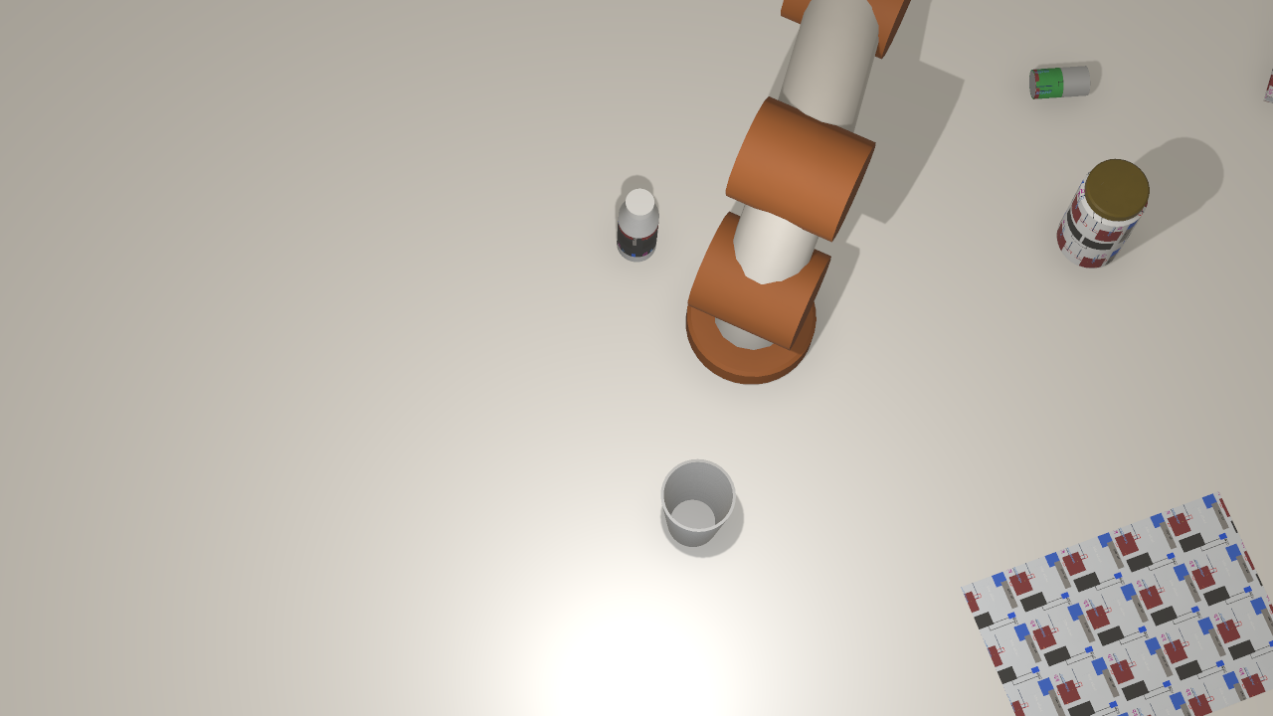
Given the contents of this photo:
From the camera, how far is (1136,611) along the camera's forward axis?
2444 millimetres

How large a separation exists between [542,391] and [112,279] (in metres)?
0.476

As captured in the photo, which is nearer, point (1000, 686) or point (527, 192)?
point (1000, 686)

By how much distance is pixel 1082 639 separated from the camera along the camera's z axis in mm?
2432

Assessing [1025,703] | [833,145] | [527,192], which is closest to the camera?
[833,145]

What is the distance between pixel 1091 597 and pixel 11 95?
1283 millimetres

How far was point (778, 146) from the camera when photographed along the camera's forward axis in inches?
88.42

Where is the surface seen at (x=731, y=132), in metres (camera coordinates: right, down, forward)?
(0.105, -0.248, 2.602)

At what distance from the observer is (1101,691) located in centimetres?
241.5

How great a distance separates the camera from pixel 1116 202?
95.61 inches

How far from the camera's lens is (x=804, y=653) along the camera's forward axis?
2.419m

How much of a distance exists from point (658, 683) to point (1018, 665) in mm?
370

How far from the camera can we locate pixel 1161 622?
2.441 metres

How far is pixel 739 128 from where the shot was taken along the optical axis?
2604 mm

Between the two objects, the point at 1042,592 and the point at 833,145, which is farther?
the point at 1042,592

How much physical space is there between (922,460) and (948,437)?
0.128 feet

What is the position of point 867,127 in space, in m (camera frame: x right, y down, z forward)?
(0.256, -0.255, 2.609)
